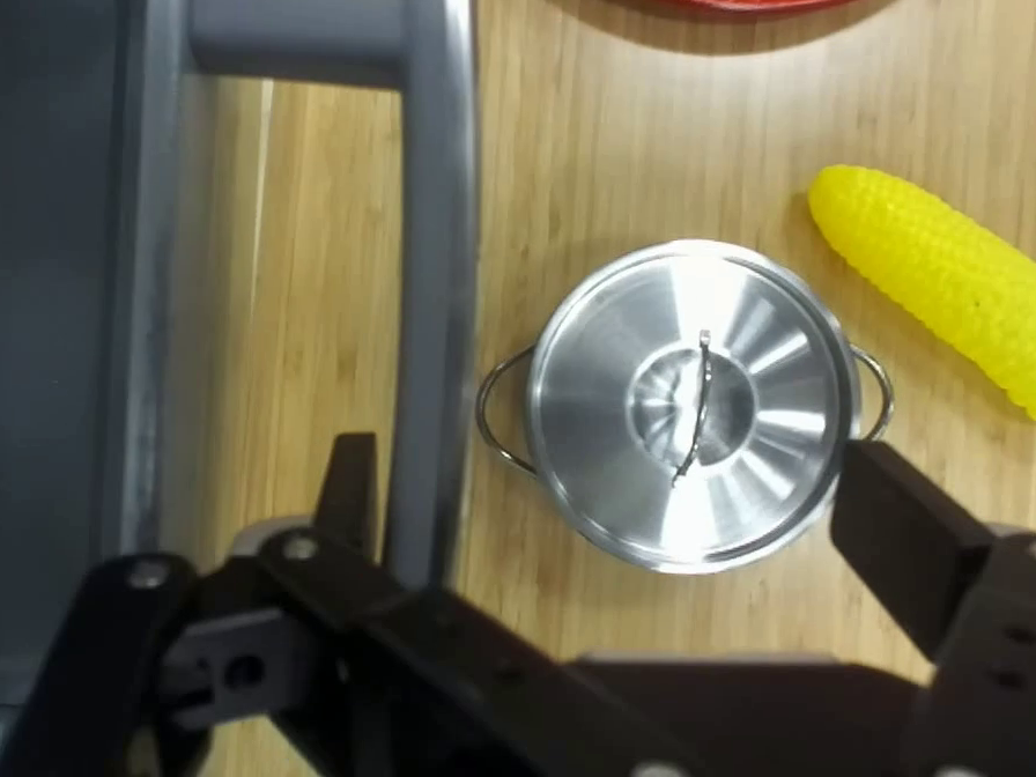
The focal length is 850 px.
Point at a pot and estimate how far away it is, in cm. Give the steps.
Pixel: (694, 387)
Endpoints: (572, 524), (811, 292)
Apparent size = sqrt((811 - 572)^2 + (524 - 292)^2) = 333 px
Physical size ≈ 12.2 cm
Depth = focal length * physical size / apparent size = 850 * 12.2 / 333 = 31.1 cm
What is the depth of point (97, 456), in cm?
30.8
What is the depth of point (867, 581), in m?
0.149
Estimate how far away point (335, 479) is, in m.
0.137
